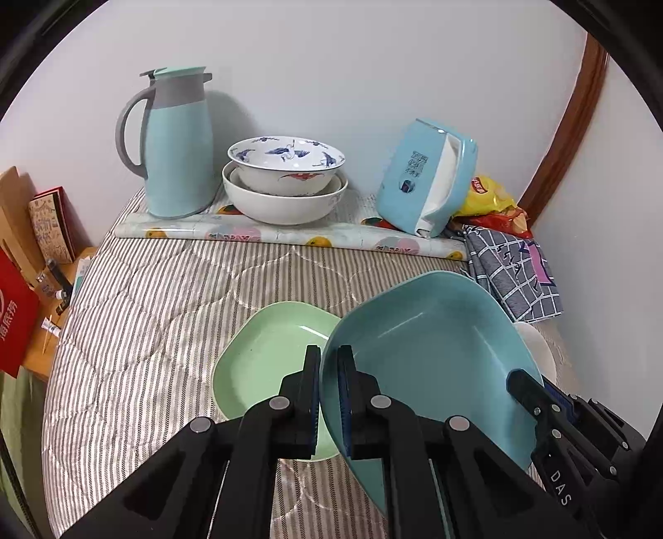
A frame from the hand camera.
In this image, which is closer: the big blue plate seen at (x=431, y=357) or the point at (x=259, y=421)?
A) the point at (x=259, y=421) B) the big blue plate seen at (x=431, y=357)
A)
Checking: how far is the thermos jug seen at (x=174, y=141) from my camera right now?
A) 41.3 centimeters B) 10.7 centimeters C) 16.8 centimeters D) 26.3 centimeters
D)
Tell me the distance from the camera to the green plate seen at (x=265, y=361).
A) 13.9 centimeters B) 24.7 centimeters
B)
